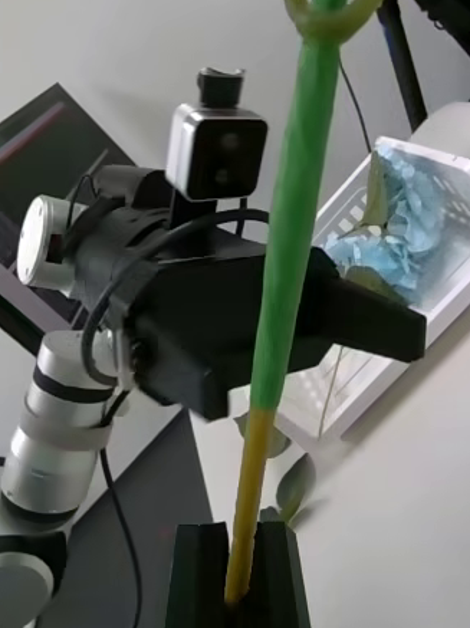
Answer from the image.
**Question:** Judge whether the point at (x=227, y=2) lies more than 3 m away from the camera.
**Answer:** No

**Question:** Judge whether the point at (x=338, y=358) lies more than 0.34 m away from the camera.
**Answer:** Yes

**Question:** Judge whether the point at (x=437, y=38) lies more than 3 m away from the camera.
**Answer:** No

**Question:** Judge whether the point at (x=99, y=502) lies more than 1 m away from the camera.
**Answer:** Yes

